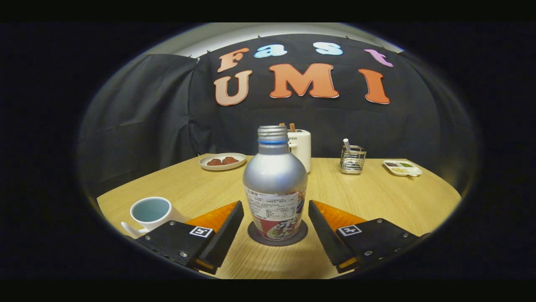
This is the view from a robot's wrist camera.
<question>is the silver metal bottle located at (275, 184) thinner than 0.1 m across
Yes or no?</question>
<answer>Yes</answer>
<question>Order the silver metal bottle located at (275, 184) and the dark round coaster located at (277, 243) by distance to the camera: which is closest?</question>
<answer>The silver metal bottle</answer>
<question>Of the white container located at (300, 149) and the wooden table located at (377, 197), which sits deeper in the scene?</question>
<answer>The white container</answer>
